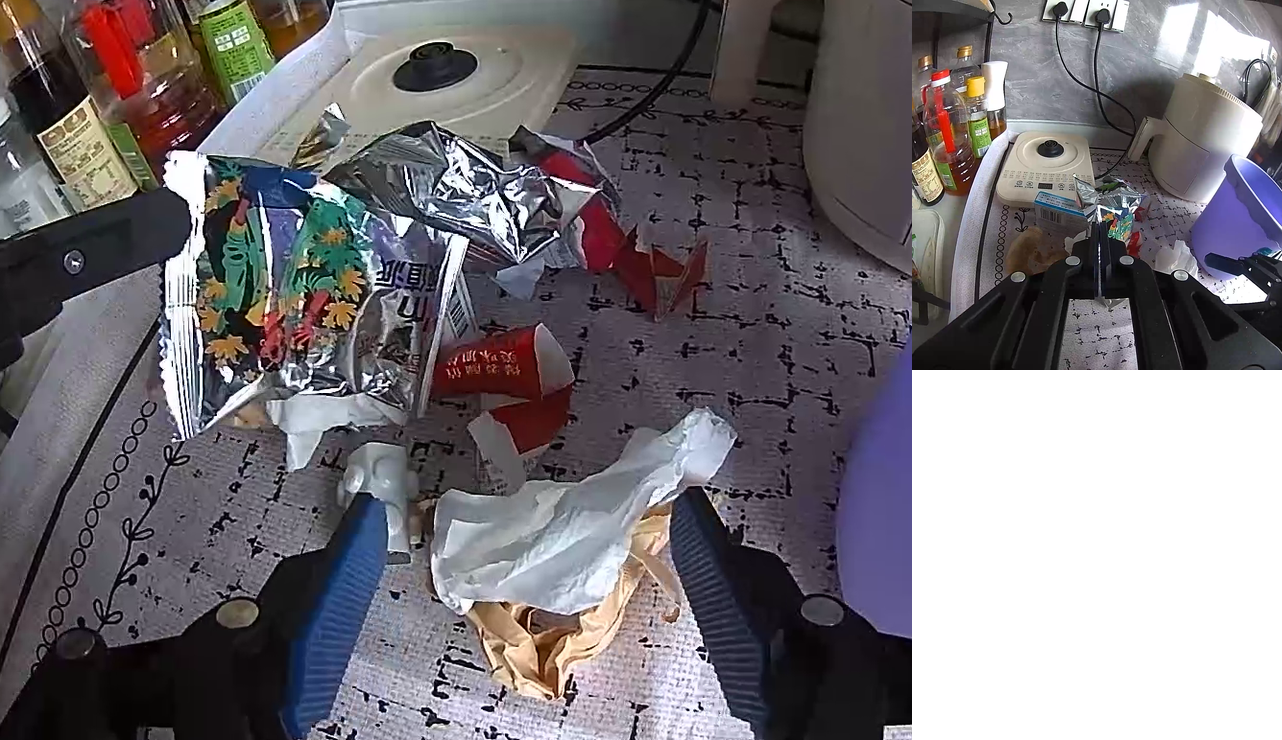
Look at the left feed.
The torn red paper cup at pixel (508,370) is more remote from the camera than the crumpled white tissue at pixel (575,534) by 7.4 centimetres.
The spot at pixel (122,132) is more remote from the camera than the spot at pixel (639,629) by 15.7 centimetres.
The spot at pixel (587,103) is more remote from the camera than the spot at pixel (826,370) by 14.1 centimetres.
The spot at pixel (865,616) is more remote from the camera than the spot at pixel (324,664) by 5.4 centimetres.
The camera's distance to the spot at pixel (178,321) comes out to 15.1 centimetres.
